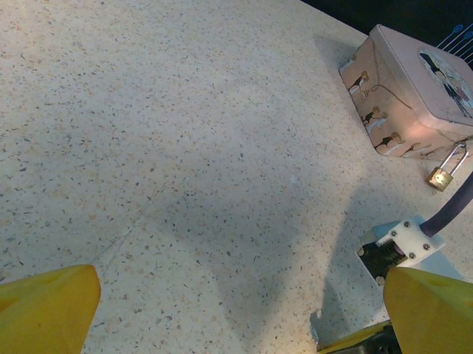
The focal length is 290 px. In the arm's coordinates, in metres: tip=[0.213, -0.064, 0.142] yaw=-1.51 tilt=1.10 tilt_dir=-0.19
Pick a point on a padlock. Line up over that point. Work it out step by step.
Padlock: pixel (442, 175)
Spot straight below the gripper: (155, 319)
Error right in the image ≈ 0.377 m
Error up in the image ≈ 0.208 m
Image right, in the arm's axes = (cos(yaw), sin(yaw)) = (cos(-1.51), sin(-1.51)) = (0.061, -0.998)
Image up, in the arm's axes = (-sin(yaw), cos(yaw)) = (0.998, 0.061)
Move = error right · image right + error up · image up = 0.377 · (0.061, -0.998) + 0.208 · (0.998, 0.061) = (0.231, -0.364) m
Target = tip + move = (0.213, -0.064) + (0.231, -0.364) = (0.444, -0.428) m
Distance to move = √(0.231² + (-0.364)²) = 0.431 m
Already lined up (within 0.02 m)? 0.431 ≥ 0.02, so no
